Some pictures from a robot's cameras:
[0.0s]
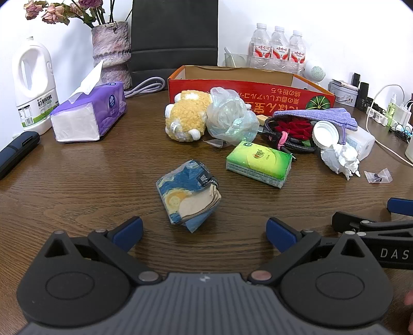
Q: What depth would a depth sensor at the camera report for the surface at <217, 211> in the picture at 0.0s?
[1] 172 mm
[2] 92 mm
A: 1
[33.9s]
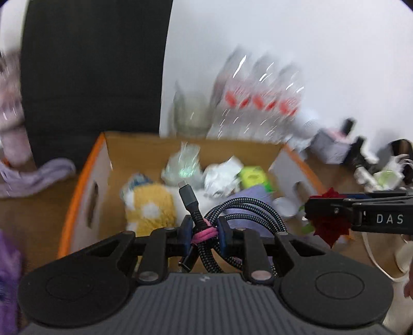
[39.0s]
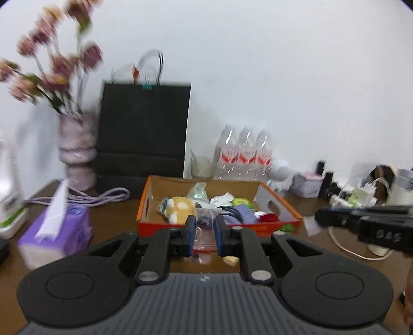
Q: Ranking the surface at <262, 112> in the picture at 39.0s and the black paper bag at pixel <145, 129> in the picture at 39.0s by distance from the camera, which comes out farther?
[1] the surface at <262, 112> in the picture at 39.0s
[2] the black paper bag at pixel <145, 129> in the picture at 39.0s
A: 1
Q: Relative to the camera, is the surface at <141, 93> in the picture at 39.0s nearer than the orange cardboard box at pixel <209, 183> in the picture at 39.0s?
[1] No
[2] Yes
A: 2
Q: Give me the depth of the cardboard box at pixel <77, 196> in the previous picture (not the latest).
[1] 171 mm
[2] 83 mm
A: 1
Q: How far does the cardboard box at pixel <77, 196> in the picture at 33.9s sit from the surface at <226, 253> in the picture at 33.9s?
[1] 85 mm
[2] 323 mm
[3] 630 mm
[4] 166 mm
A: 4
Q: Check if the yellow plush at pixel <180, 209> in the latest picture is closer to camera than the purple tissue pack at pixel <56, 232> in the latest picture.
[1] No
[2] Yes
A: 1
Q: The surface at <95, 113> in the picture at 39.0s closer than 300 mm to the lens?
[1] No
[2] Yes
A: 1
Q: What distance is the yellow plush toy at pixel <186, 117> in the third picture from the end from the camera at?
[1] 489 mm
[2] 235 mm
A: 2
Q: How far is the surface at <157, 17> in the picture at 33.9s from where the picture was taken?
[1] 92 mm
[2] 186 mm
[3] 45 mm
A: 2
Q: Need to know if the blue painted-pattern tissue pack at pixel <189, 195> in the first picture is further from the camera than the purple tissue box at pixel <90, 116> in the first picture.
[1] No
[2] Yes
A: 1
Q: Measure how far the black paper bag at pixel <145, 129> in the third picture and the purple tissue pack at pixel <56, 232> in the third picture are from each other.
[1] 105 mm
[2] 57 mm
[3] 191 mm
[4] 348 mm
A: 4
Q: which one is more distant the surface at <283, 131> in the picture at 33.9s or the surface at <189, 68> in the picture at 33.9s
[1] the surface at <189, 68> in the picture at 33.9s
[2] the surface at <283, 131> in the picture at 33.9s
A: 2
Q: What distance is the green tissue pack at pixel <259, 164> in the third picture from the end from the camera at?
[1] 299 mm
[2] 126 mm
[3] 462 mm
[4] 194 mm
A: 4
